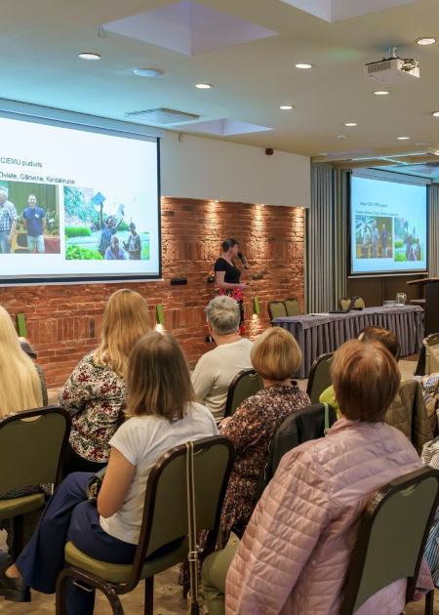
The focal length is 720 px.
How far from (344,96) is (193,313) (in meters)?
3.73

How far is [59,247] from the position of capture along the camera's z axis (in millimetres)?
7926

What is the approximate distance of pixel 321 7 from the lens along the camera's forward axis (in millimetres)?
4797

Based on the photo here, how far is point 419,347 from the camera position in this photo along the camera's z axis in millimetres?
10766

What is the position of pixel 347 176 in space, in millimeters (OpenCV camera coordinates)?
(2319, -2372, 12930)

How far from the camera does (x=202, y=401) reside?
3.81 metres

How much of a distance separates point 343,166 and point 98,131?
217 inches

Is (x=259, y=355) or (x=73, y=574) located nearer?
(x=73, y=574)

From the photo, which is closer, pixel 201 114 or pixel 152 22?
pixel 152 22

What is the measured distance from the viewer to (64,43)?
5.30 metres

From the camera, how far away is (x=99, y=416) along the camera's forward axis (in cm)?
322

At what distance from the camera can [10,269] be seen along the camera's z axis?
7.42m

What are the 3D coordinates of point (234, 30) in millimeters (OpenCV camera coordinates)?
(114, -2080, 5379)

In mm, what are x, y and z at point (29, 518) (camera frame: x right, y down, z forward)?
(-834, 928, 3143)

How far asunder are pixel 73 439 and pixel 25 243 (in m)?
4.68

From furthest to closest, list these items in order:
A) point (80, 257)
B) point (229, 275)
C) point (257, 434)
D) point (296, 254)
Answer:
point (296, 254) > point (229, 275) > point (80, 257) > point (257, 434)

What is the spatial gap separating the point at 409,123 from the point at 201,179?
2772 mm

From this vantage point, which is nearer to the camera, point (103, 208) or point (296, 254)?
point (103, 208)

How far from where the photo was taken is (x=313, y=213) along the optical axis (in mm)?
12031

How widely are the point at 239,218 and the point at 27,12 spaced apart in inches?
241

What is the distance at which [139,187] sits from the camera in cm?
877

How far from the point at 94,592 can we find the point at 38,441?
0.64 m

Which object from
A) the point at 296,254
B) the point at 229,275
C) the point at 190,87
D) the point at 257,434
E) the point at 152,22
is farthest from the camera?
the point at 296,254
